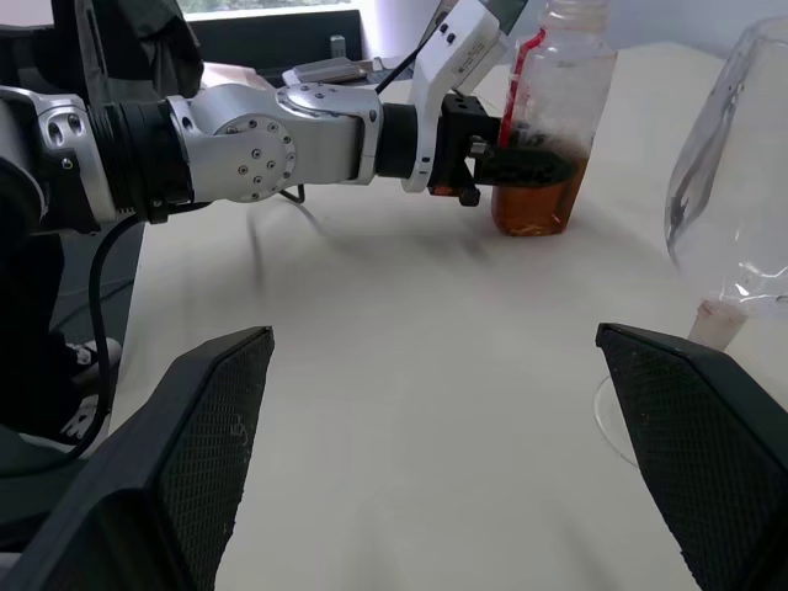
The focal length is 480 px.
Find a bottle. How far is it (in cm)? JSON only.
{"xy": [562, 68], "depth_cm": 28.9}
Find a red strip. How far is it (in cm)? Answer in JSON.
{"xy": [537, 40], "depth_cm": 27.9}
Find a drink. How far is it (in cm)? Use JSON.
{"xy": [523, 212], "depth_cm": 35.6}
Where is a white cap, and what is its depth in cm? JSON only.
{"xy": [581, 21], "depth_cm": 27.5}
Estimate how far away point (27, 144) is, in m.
0.24
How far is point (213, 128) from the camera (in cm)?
26.1
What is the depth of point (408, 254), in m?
0.36
